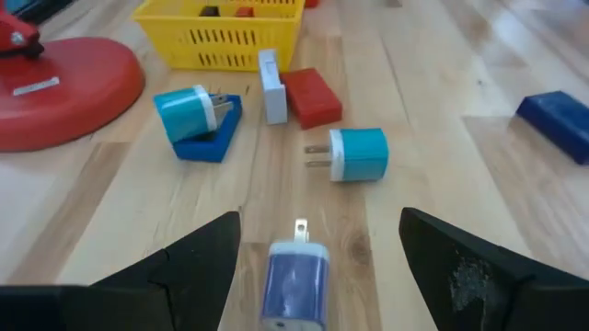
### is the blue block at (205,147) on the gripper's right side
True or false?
False.

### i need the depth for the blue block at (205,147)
Somewhere near 20.6 cm.

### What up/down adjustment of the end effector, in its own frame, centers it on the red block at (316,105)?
The gripper should go 2.2 cm up.

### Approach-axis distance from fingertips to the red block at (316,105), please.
About 14.1 cm along the axis.

